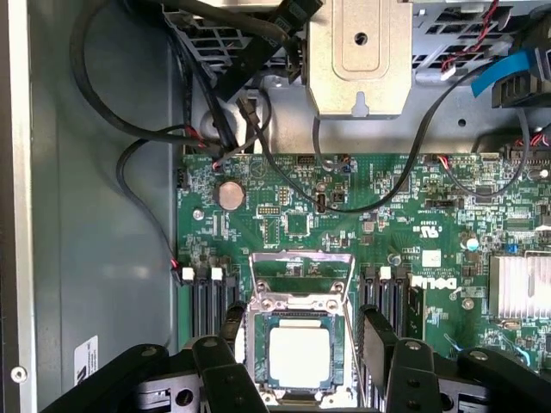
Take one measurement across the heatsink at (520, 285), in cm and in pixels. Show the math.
True size: about 4.3 cm
Edges: (520, 256), (520, 317)
Size in the image = 317 - 256 = 61 px
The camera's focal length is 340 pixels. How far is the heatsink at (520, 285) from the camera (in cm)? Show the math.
Distance from the camera = focal length * true size / size in the image = 340 * 4.3 / 61 = 24.0 cm
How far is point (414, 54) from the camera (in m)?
0.220
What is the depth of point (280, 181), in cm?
24.6
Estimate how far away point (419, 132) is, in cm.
22.1
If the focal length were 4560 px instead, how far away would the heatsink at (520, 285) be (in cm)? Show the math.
Distance from the camera = focal length * true size / size in the image = 4560 * 4.3 / 61 = 321.4 cm
